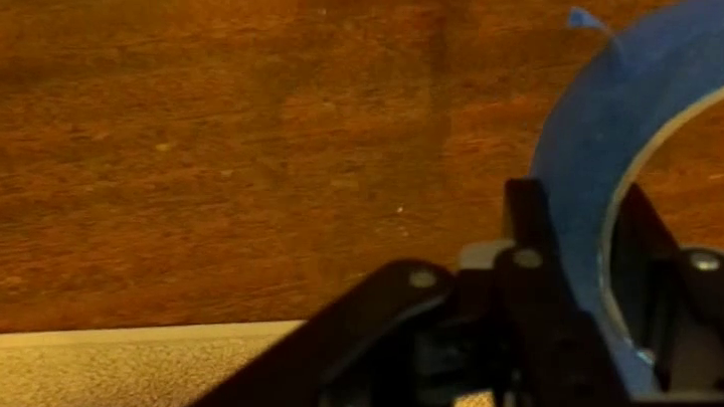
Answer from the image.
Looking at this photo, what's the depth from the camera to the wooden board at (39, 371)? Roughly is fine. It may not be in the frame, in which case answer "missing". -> 326 mm.
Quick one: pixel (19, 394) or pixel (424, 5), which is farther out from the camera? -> Pixel (19, 394).
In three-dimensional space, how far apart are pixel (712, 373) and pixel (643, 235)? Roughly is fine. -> 42 mm.
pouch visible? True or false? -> False.
